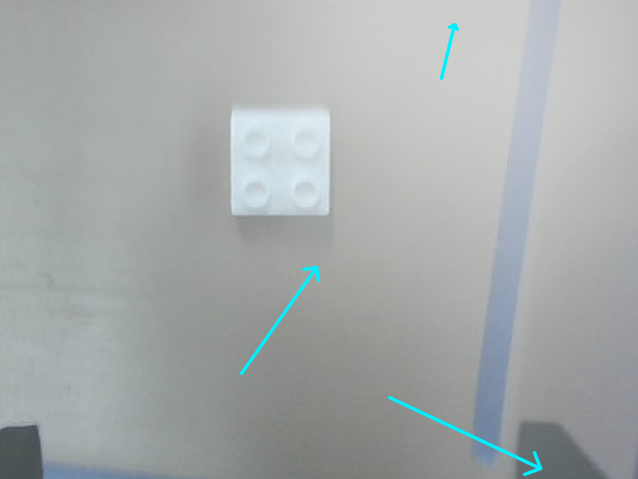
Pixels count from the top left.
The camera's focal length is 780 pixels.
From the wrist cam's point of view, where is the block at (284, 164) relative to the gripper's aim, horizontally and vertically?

Right: 0.008 meters; up: 0.043 meters.

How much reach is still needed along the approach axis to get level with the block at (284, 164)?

0.102 meters.

